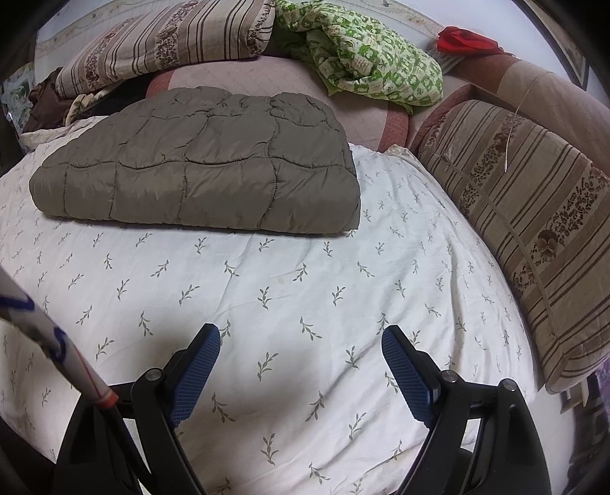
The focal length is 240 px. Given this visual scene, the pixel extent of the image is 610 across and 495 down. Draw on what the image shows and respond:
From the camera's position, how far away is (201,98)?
319 mm

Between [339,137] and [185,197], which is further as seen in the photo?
[339,137]

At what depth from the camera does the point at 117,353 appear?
0.153 metres

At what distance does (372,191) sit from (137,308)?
41.5 centimetres

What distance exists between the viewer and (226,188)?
0.230 m

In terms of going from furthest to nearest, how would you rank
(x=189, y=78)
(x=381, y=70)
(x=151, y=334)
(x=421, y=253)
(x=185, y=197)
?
(x=189, y=78)
(x=381, y=70)
(x=421, y=253)
(x=185, y=197)
(x=151, y=334)

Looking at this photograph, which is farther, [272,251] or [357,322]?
[272,251]

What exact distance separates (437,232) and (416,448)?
36.0 centimetres

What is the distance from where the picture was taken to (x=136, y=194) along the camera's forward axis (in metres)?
0.209

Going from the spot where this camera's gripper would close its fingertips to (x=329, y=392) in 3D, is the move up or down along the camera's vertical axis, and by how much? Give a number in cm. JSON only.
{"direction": "down", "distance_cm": 7.6}

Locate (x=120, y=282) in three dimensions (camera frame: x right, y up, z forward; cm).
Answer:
(-20.0, -2.1, 20.2)

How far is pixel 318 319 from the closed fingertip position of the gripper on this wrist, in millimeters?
103

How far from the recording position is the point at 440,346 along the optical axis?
222mm

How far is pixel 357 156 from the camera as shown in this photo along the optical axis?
51.3 cm

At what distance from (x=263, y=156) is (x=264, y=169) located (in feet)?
0.064

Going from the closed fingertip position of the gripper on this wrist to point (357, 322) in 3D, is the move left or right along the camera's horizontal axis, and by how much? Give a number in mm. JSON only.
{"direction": "right", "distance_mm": 56}

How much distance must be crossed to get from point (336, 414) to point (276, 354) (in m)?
0.076

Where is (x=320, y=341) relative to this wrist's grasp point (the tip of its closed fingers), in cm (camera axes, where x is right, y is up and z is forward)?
(1.6, -3.8, 8.3)

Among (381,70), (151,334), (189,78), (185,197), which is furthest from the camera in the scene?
(189,78)

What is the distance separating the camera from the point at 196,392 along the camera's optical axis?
8.0 cm

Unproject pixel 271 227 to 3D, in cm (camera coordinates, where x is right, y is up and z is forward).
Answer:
(-3.6, 4.2, 27.3)

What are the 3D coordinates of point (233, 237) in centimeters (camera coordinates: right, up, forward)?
(-8.6, 3.3, 28.3)

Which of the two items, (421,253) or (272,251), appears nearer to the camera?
(272,251)

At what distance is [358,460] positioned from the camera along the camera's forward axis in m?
0.143

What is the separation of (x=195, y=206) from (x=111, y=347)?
173 millimetres

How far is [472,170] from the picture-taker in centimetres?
44.3

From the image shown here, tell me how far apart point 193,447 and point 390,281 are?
0.276m
